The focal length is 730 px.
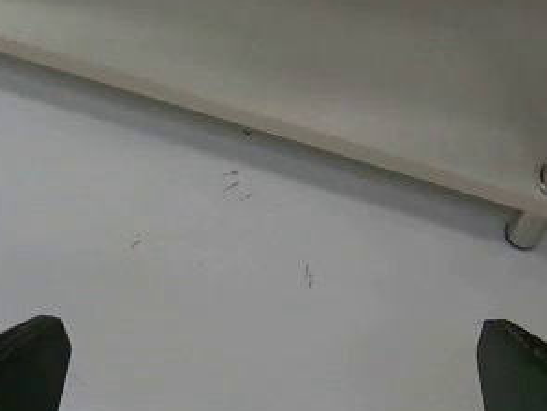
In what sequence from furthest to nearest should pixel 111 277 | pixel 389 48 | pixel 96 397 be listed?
pixel 389 48
pixel 111 277
pixel 96 397

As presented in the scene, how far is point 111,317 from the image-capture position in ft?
1.517

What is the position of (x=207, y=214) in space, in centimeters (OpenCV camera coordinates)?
(-4.6, 0.7, 50.9)

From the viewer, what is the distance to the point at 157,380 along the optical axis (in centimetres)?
44.2

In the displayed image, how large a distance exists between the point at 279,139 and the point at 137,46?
123 millimetres

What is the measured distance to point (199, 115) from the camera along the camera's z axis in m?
0.556

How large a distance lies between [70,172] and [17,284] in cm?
9.2

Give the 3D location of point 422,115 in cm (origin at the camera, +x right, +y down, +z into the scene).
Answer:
(9.9, -6.0, 48.0)

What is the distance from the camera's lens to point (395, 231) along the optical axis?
512mm

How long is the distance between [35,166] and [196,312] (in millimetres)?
161

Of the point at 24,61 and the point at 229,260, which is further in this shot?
the point at 24,61

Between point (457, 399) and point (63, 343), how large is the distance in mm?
349

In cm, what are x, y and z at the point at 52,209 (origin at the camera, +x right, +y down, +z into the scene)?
(-15.2, 0.3, 50.3)

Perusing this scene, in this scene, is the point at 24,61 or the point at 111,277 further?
the point at 24,61

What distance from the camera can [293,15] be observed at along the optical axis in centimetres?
52.7

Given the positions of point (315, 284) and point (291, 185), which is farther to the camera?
point (291, 185)

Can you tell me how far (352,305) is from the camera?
47.9 cm

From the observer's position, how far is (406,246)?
50.7cm

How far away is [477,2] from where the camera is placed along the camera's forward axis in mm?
550

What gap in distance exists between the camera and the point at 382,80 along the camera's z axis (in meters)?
0.496

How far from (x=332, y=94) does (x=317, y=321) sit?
0.150 metres

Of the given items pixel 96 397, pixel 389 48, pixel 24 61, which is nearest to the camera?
pixel 96 397

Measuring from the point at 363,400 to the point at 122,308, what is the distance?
0.539 feet
